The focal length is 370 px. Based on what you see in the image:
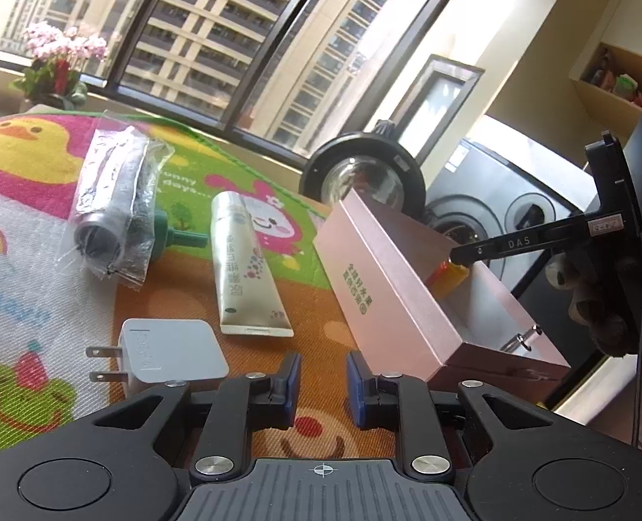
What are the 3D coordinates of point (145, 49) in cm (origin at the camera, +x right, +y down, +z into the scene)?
(-87.2, -105.8, 145.9)

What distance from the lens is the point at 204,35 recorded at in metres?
1.525

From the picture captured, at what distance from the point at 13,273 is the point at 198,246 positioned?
0.388ft

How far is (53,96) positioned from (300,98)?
130.9 centimetres

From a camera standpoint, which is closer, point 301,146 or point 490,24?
point 490,24

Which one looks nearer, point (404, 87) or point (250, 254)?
point (250, 254)

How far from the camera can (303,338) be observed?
0.235 metres

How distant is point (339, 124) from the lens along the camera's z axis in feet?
6.961

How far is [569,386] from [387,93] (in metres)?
1.772

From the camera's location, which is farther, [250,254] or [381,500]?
[250,254]

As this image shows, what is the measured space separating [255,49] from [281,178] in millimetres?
744

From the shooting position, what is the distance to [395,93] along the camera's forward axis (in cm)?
190.3

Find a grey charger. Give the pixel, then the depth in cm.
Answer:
(164, 354), 13.6 cm

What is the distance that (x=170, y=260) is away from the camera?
221 mm

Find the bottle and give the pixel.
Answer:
[450, 278]

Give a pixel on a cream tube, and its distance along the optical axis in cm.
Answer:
(245,273), 22.8 cm

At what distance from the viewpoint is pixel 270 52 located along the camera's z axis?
1.666 m

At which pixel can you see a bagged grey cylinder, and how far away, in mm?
(113, 211), 166 mm

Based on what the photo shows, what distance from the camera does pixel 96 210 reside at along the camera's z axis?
0.529ft

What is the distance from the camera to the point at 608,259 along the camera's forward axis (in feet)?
0.746

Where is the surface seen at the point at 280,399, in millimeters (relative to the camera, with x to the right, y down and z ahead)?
(-11, 39, 98)

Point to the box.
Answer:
(385, 290)
